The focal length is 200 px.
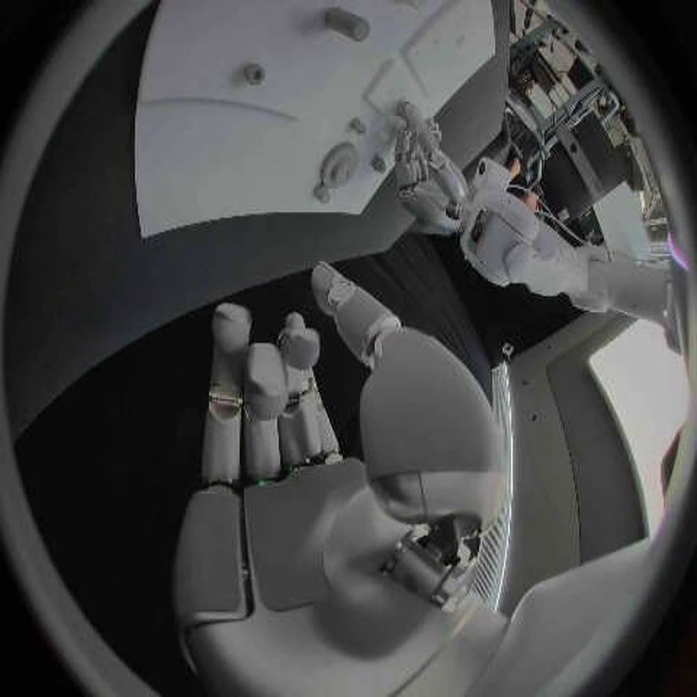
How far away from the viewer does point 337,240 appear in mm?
443

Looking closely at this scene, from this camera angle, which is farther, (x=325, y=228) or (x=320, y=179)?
(x=325, y=228)

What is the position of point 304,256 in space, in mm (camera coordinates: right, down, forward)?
(-83, -158, 400)

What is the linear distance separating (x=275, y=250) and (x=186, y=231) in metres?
0.165

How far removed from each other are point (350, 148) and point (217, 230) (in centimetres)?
18.7

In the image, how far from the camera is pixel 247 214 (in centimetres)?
20.2

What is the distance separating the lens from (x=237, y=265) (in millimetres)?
265

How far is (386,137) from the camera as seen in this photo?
22.4 centimetres

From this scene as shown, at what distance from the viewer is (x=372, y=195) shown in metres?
0.361

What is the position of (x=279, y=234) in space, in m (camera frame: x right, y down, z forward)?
(-0.100, -0.144, 0.281)

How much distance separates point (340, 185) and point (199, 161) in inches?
7.41

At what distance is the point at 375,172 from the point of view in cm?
29.4

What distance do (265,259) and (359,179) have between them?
0.197 m

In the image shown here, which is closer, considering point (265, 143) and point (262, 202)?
point (265, 143)

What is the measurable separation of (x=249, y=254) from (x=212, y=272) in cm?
6.0

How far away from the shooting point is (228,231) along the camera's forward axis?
0.667ft

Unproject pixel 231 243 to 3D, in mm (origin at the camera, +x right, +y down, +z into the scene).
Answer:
(-149, -112, 222)

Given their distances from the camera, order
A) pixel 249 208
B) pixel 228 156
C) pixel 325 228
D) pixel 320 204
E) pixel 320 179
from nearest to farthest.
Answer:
pixel 228 156, pixel 249 208, pixel 320 179, pixel 320 204, pixel 325 228

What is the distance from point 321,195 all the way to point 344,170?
0.043 meters

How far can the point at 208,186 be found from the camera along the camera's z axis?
0.135 metres

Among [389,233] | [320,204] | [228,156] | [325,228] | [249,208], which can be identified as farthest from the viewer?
[389,233]

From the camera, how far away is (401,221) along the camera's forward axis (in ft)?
2.035
